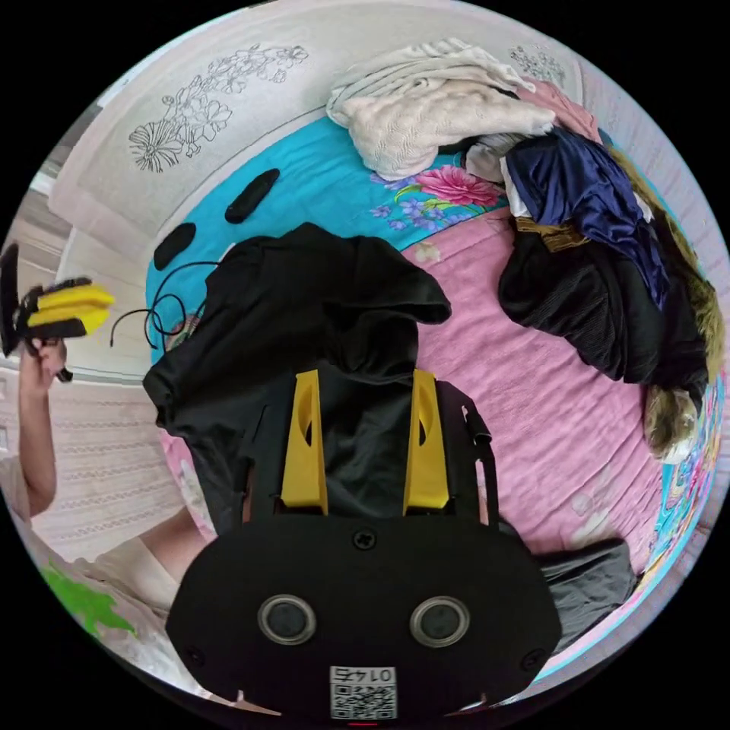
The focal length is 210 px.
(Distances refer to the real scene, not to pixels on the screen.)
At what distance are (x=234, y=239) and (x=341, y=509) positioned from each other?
0.515 m

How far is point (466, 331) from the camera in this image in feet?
0.723

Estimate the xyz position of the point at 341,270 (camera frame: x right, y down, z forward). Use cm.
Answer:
(-3.3, -13.4, 25.8)

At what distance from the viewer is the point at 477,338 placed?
0.712 ft

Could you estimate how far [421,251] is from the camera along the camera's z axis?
0.802 ft

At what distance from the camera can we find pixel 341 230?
275 mm

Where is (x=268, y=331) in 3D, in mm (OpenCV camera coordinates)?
(-131, -56, 264)

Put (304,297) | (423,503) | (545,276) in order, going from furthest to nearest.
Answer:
(304,297), (545,276), (423,503)

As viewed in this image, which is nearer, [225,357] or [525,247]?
[525,247]

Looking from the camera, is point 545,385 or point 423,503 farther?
point 545,385

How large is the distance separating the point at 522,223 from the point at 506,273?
0.246 feet

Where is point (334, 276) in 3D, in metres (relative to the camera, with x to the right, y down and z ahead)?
(-0.043, -0.125, 0.258)

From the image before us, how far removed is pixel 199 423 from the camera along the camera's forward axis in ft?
0.875

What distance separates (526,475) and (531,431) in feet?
0.175

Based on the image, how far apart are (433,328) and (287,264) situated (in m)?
0.217

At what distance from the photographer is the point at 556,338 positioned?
19.2 cm

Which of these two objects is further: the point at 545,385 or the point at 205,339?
the point at 205,339

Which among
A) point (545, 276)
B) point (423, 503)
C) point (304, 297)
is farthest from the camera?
point (304, 297)

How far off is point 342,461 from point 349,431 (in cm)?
3.7

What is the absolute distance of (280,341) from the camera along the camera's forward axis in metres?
0.257

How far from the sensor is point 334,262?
0.854 ft

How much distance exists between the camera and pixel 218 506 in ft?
0.866

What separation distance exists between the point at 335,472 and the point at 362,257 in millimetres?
266
